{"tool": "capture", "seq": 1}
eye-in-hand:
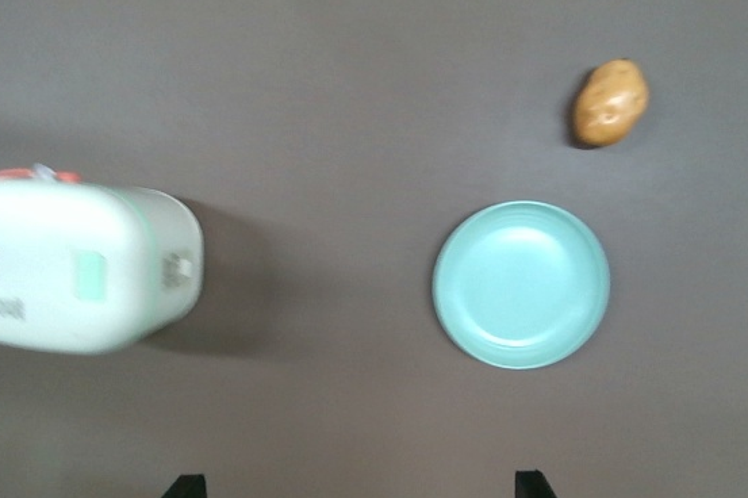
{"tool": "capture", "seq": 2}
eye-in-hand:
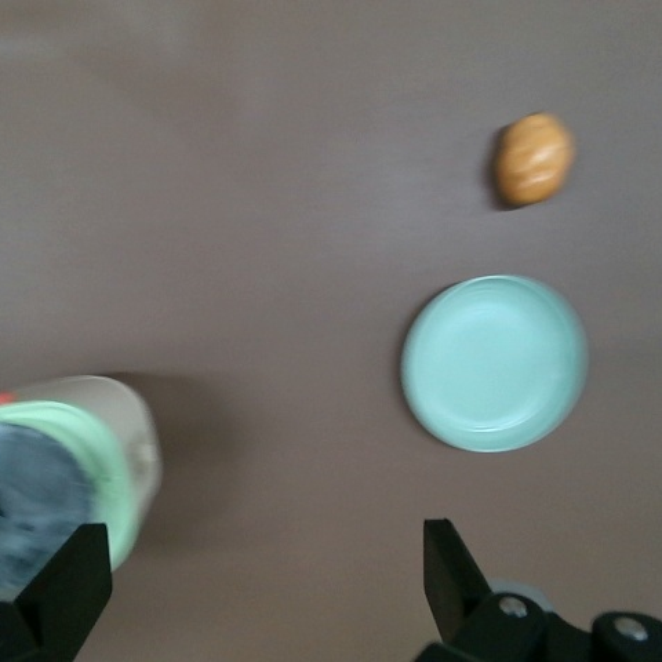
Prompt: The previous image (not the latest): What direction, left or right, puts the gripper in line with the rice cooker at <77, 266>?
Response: left

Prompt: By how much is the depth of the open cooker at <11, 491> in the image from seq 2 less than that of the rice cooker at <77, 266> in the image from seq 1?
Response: 79 millimetres

